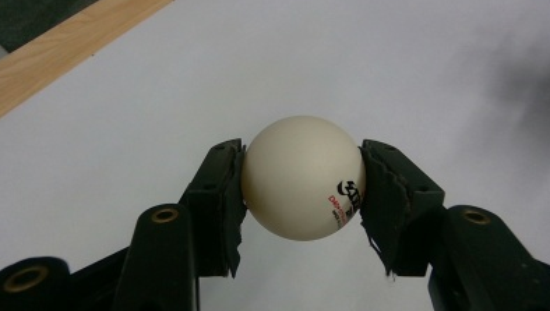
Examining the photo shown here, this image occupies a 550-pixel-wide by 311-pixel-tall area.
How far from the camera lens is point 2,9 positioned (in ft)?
4.087

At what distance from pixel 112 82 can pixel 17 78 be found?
4.71 inches

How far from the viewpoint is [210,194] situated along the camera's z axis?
74mm

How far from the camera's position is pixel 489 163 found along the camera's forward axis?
266 mm

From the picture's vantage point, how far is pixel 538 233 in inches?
9.41

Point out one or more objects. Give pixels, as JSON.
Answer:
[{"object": "ball", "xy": [302, 177]}]

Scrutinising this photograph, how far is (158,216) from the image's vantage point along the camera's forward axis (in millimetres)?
72

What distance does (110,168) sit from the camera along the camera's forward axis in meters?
0.253

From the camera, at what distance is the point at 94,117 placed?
10.86 inches

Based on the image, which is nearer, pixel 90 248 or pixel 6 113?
pixel 90 248

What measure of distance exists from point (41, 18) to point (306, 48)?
1.415m

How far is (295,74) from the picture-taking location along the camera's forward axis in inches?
12.02

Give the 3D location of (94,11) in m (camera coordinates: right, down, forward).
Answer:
(-0.223, -0.178, 0.370)

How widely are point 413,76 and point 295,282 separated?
0.234 m

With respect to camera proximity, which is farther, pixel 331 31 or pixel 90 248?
pixel 331 31

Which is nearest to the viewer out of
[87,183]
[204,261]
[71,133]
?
[204,261]

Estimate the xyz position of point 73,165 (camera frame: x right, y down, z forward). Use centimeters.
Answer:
(-17.0, 0.8, 25.4)

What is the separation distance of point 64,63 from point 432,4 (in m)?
0.429
